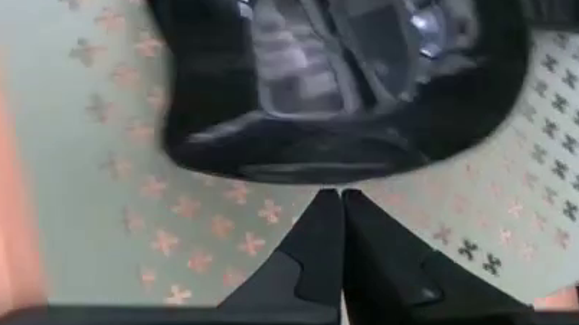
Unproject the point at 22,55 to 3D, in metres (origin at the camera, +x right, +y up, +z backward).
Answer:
(-0.071, 0.029, -0.124)

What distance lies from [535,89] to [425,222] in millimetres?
70

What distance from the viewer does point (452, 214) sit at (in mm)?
160

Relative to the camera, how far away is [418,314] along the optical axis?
0.059 metres

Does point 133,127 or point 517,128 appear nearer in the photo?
point 133,127

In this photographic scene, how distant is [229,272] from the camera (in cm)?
13.9

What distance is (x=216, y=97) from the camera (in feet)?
0.427

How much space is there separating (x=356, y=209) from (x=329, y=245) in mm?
18

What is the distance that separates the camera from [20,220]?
0.257 meters

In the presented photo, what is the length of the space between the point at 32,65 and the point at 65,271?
5.6cm

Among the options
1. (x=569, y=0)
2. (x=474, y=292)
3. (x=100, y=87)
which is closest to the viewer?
(x=474, y=292)

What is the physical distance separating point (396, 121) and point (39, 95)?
10.1cm

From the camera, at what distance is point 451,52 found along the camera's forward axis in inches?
5.83

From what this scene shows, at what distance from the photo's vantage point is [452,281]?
0.216 feet

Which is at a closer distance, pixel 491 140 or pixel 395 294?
pixel 395 294

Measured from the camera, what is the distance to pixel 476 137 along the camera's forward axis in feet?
0.491

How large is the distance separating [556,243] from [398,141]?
0.086m

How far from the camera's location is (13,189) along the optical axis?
257 millimetres

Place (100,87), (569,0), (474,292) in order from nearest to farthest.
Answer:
1. (474,292)
2. (100,87)
3. (569,0)

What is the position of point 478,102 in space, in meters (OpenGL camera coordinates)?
(0.061, 0.019, -0.150)

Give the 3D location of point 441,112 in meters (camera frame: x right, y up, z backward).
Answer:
(0.048, 0.016, -0.147)

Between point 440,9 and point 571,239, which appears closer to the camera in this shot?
point 440,9

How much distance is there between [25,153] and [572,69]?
0.635 feet
